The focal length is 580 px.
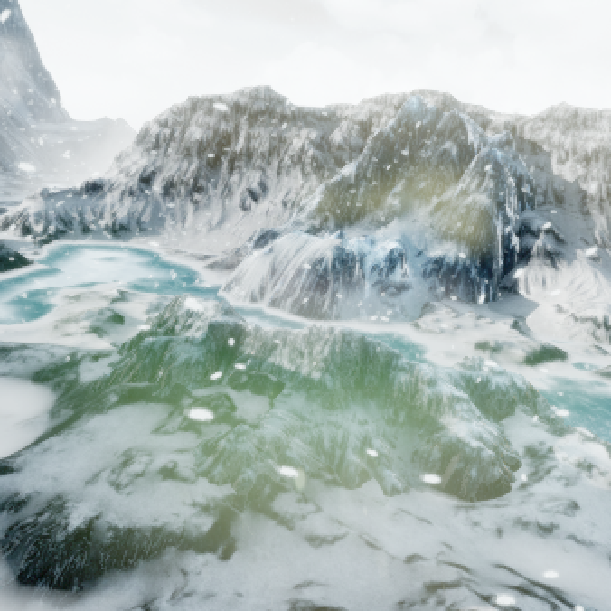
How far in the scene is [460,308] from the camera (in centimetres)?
1246

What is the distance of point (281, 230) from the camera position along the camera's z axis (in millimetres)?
15495

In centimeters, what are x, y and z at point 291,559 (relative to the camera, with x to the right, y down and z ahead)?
(-7, 188, 460)

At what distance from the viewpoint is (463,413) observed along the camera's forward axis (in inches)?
245

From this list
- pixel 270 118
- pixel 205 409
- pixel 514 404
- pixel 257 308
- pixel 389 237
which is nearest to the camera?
pixel 205 409

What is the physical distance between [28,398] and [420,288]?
26.6ft

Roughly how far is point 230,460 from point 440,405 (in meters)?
2.39

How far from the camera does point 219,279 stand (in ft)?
45.0

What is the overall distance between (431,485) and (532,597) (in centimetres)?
166

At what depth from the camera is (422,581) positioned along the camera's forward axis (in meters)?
4.30

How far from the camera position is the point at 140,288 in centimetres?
1279

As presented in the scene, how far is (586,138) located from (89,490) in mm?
17595

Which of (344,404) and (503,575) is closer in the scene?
(503,575)

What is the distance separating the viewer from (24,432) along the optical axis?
637 cm

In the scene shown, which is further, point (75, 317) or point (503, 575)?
point (75, 317)

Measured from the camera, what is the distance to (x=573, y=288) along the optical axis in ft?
43.0

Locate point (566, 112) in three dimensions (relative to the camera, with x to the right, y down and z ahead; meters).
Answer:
(8.81, -6.50, 18.03)

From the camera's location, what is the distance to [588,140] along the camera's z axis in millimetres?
17081

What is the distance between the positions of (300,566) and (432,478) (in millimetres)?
1785

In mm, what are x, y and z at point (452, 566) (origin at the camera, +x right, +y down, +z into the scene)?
(1136, 1948, 4481)

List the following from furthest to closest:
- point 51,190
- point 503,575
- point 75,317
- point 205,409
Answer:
point 51,190, point 75,317, point 205,409, point 503,575

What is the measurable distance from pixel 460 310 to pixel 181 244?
857 centimetres

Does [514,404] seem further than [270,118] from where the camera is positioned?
No
